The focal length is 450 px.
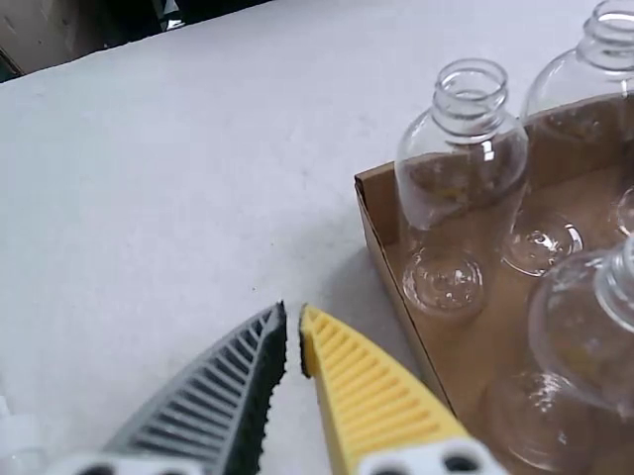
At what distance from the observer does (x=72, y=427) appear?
217 millimetres

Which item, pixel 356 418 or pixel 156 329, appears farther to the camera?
pixel 156 329

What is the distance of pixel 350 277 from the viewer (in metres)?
0.231

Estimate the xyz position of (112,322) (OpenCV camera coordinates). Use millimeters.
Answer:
(-114, 46, 248)

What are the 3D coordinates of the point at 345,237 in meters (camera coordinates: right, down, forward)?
(0.014, -0.001, 0.246)

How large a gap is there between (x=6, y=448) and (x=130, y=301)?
9.0 cm

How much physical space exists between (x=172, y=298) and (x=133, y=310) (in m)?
0.023

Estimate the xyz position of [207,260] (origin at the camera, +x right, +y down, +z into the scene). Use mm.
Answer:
(-64, 13, 258)

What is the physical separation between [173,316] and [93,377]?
0.049 meters

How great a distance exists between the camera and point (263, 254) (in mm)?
251

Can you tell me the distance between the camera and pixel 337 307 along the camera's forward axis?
0.730ft

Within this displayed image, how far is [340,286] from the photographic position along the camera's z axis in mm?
229

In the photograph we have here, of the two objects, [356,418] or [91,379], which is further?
[91,379]

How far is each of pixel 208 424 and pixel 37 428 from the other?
0.610 ft

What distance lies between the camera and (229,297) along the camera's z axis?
0.796 feet

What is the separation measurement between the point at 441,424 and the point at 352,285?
0.139 m

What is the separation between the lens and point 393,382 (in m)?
0.102

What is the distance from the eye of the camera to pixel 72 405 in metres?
0.224

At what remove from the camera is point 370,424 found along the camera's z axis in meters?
0.091

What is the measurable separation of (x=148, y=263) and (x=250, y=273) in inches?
2.62
